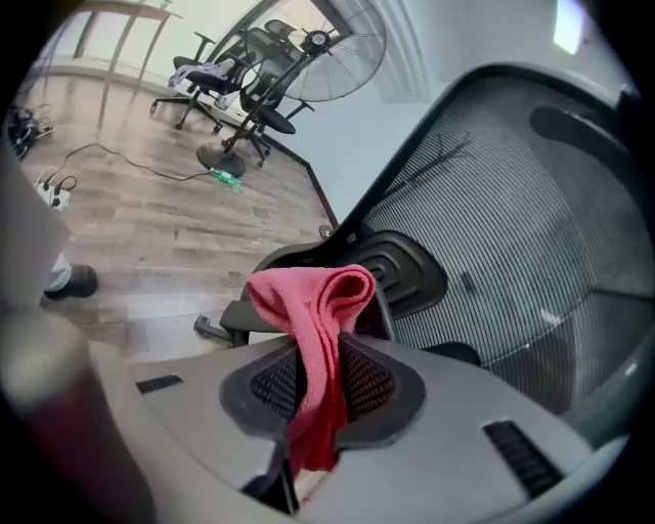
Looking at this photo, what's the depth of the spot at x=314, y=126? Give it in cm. 182.6 cm.
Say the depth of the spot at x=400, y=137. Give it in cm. 137.1 cm.
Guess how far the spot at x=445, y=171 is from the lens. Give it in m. 0.141 m.
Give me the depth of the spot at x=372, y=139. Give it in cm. 156.4 cm.
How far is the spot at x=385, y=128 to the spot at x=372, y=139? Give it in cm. 21.9 cm.
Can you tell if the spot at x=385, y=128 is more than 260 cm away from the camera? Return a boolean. False
